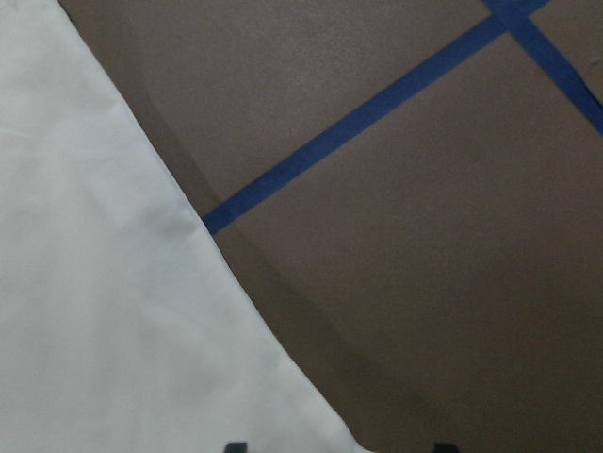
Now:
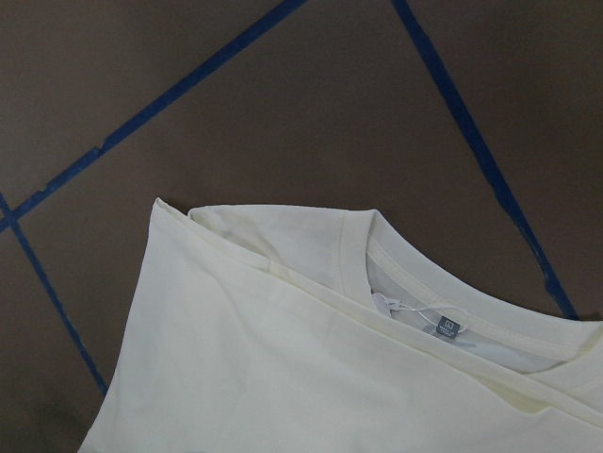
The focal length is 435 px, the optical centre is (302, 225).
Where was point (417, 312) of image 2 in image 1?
out of view
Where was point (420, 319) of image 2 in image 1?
out of view
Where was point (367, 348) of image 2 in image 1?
out of view
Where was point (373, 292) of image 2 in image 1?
out of view
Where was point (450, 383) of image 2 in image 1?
out of view
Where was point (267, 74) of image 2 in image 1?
[350, 210]
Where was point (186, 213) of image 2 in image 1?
out of view
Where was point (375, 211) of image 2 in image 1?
out of view
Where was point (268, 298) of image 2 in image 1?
out of view
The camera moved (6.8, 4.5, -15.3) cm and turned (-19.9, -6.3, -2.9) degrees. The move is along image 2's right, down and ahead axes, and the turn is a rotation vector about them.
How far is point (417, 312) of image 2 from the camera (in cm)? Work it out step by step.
Same point in image 1: out of view, so can't triangulate
Depth by eye ≈ 31.9 cm
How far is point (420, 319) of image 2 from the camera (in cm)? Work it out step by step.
Same point in image 1: out of view, so can't triangulate
Depth by eye ≈ 31.9 cm
